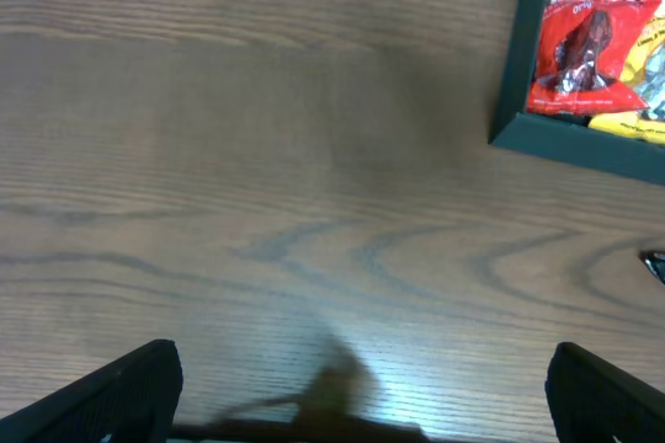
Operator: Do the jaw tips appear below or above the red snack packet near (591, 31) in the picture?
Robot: In the picture, the jaw tips are below the red snack packet near (591, 31).
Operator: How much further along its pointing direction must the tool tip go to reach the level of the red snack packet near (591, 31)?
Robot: That'd be 31 cm.
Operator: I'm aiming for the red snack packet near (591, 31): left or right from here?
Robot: Confirmed: right.
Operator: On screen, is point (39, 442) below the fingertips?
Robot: Yes.
